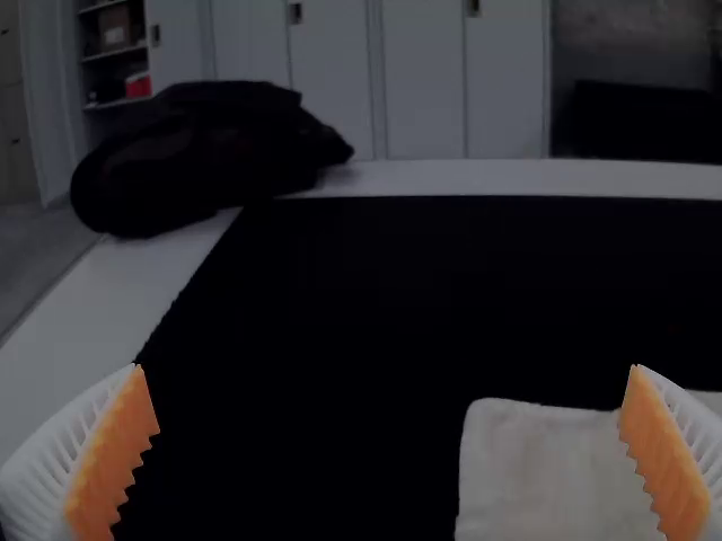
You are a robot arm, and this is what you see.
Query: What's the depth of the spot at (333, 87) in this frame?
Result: around 331.9 centimeters
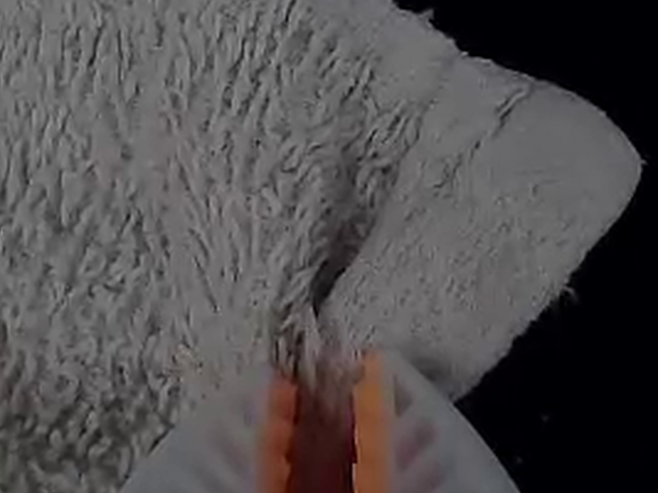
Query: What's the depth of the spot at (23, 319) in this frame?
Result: around 12.4 centimeters
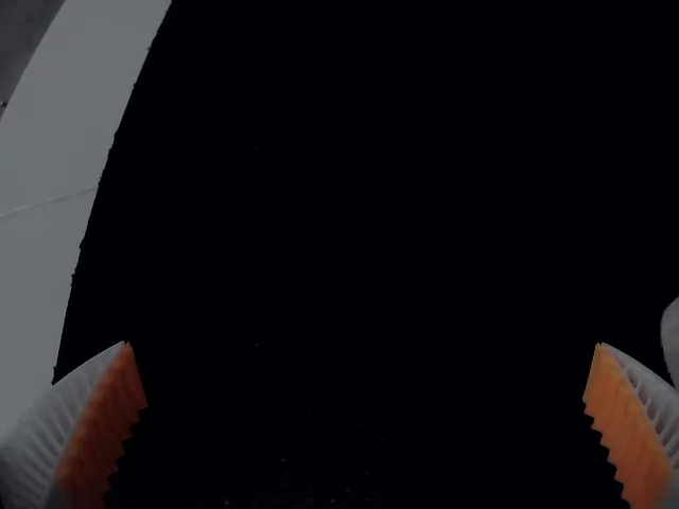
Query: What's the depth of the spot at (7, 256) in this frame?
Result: around 32.4 centimeters
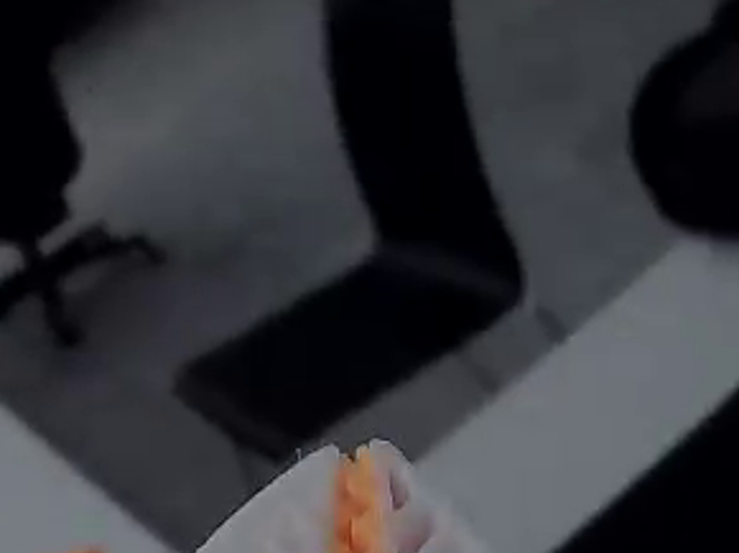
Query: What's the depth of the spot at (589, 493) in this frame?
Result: around 86.8 centimeters
